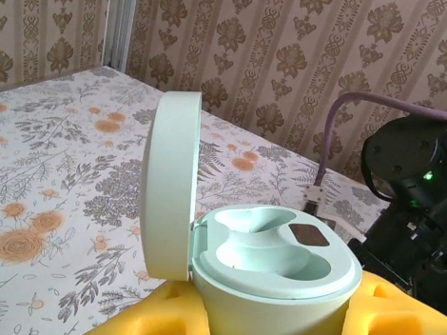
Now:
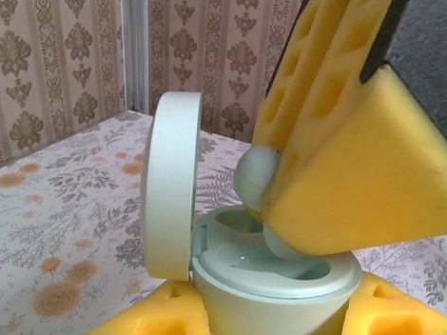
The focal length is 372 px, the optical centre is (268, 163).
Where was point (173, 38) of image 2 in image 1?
[164, 0]
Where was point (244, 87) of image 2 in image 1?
[229, 64]
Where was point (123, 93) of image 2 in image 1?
[101, 47]
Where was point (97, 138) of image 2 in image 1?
[70, 89]
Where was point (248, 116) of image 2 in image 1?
[227, 93]
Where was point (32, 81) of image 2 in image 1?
[8, 15]
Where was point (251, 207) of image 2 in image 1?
moved
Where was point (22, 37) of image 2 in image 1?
out of view
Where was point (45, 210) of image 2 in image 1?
[10, 154]
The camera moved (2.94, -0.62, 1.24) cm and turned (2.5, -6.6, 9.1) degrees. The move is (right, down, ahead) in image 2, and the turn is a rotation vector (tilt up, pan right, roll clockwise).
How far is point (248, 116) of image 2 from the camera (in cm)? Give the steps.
Same point in image 1: (227, 93)
Lens distortion: small
With the camera's turn undone = (227, 93) rotated by (-2.5, 6.6, -9.1) degrees = (261, 114)
Shift in x = 261 - 248 = 13 px
Pixels from centre = 261 - 268 = -7 px
Depth = (focal length * move right - pixels from centre * move ahead) / shift = (372 * 2.94 - (-7) * 1.24) / 13 = (1093.68 - (-8.68)) / 13 = 1102.36 / 13 = 84.8 cm
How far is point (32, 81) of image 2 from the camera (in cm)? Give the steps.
Same point in image 1: (8, 15)
Lens distortion: small
With the camera's turn undone = (8, 15) rotated by (-2.5, 6.6, -9.1) degrees = (53, 79)
Shift in x = 53 - 32 = 21 px
Pixels from centre = 53 - 268 = -215 px
Depth = (focal length * move right - pixels from centre * move ahead) / shift = (372 * 2.94 - (-215) * 1.24) / 21 = (1093.68 - (-266.6)) / 21 = 1360.28 / 21 = 64.8 cm
